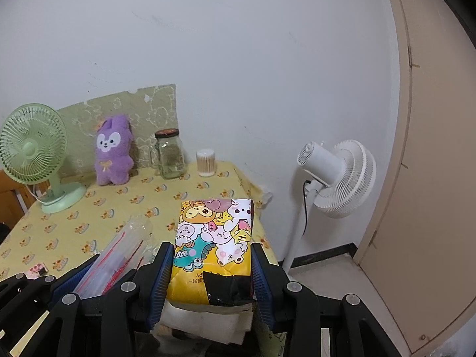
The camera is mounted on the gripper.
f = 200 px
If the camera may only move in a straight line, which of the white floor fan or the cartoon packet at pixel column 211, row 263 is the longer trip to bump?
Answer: the white floor fan
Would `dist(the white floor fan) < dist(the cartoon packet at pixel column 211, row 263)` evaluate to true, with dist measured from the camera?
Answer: no
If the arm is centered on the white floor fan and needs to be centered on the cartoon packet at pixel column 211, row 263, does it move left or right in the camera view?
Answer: left
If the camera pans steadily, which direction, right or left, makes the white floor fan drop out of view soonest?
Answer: left
